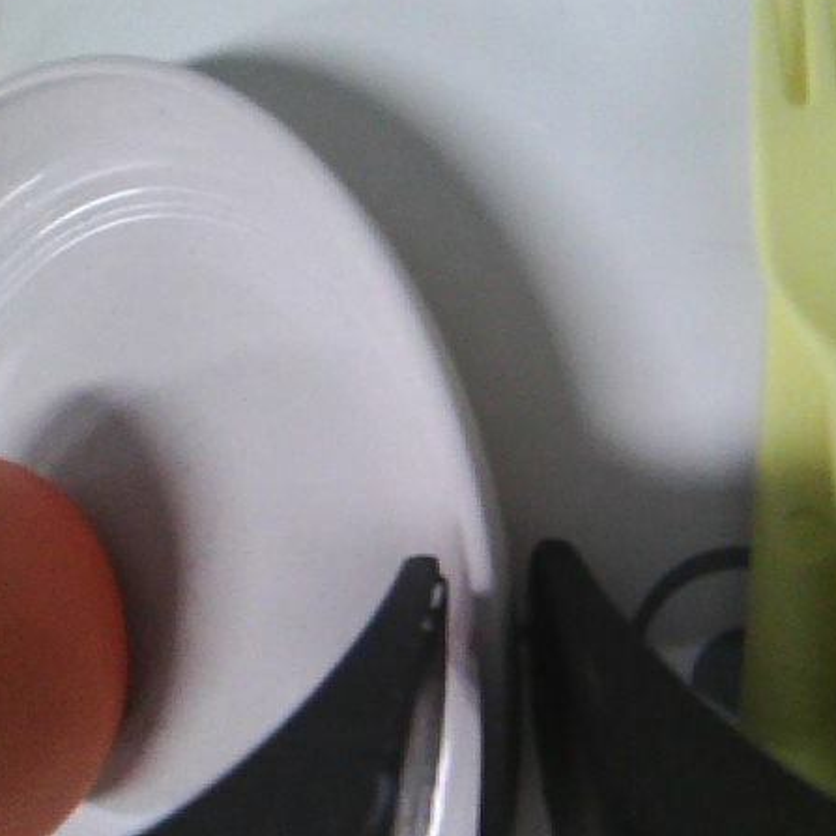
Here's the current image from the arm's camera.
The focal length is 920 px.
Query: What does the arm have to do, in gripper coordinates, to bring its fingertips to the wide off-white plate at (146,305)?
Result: Go 6.4 centimeters to the left, 2.2 centimeters up and 6.3 centimeters forward.
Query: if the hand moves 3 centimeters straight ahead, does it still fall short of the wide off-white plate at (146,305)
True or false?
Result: True.
